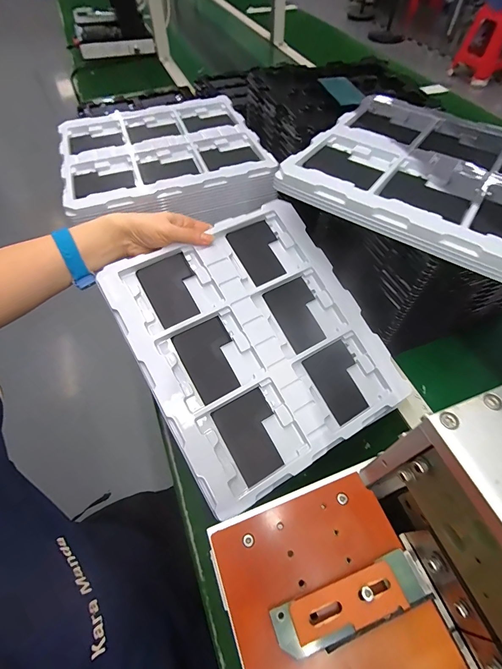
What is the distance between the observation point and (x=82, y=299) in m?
0.64

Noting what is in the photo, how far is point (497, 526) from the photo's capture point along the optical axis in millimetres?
154

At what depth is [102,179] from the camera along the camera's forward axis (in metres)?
0.51

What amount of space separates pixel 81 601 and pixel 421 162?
0.53 meters

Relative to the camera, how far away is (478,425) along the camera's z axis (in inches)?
6.91

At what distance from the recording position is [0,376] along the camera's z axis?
64.3 centimetres

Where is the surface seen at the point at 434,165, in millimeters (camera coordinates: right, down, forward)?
(221, -204, 394)

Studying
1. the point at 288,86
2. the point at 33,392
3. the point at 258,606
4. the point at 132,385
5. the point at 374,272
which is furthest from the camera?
the point at 132,385

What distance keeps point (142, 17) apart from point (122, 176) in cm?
106.1

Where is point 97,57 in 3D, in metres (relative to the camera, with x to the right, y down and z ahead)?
(-0.540, -0.979, 1.155)

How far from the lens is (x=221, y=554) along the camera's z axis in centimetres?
25.7

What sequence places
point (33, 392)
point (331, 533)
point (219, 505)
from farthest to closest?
point (33, 392)
point (219, 505)
point (331, 533)

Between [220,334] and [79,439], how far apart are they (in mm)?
580

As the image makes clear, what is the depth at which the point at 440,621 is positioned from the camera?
23.1 centimetres

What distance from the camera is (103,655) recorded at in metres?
0.19

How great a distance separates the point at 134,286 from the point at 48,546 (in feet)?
0.89

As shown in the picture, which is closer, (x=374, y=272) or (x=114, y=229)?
(x=114, y=229)

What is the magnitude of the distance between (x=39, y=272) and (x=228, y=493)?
317 millimetres

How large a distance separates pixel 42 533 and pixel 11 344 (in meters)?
0.53

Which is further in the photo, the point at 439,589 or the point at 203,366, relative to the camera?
the point at 203,366

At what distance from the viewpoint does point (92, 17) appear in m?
1.10

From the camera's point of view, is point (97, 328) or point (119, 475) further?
point (119, 475)

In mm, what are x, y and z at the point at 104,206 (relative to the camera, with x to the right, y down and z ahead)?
(-204, -178, 456)
